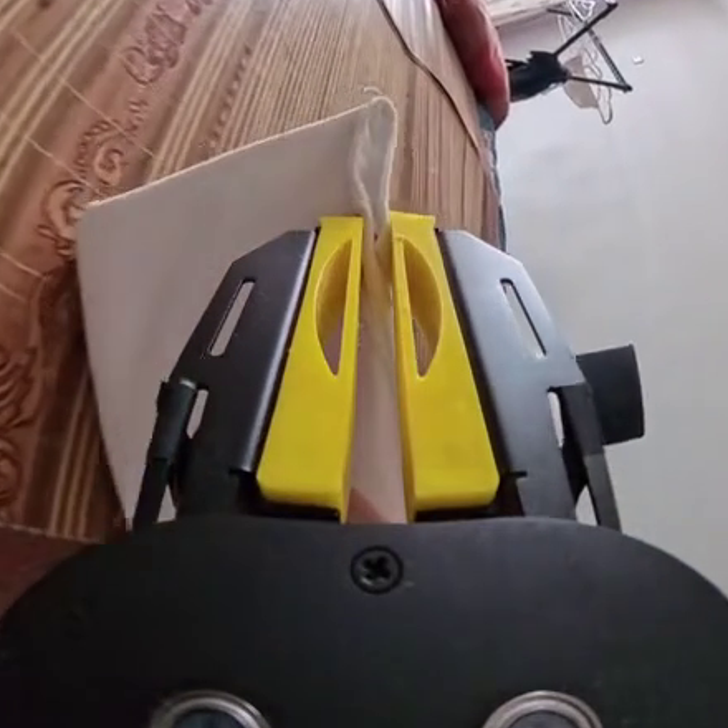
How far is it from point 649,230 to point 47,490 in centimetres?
367.5

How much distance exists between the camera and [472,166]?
122.1 cm

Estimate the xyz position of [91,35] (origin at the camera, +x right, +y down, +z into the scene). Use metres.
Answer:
(-0.213, -0.229, 0.256)

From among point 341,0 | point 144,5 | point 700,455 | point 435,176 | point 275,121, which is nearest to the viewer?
point 144,5

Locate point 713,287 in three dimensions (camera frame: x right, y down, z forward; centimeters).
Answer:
(240.1, -36.0, 268.0)

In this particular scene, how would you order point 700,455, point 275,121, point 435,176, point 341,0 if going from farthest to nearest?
point 700,455
point 435,176
point 341,0
point 275,121

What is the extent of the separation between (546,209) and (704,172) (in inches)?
51.53

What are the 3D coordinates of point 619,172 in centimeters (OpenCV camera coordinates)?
(203.8, -138.4, 313.4)

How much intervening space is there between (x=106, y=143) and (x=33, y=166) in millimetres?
63

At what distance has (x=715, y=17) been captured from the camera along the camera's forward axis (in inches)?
110.16

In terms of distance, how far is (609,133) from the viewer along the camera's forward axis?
10.551 feet

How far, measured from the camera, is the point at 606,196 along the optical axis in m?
3.17

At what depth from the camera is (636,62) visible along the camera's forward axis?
316.8cm

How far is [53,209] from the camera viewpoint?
25.3 cm

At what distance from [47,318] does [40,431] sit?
6.8 centimetres

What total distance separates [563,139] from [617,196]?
29.31 inches

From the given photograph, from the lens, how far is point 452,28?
4.424 ft

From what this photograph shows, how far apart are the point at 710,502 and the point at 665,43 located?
385.9 cm

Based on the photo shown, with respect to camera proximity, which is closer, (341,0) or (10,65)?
(10,65)

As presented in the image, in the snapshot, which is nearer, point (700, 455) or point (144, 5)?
point (144, 5)

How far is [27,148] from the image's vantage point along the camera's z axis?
230mm

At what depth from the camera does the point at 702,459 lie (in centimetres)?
258.6
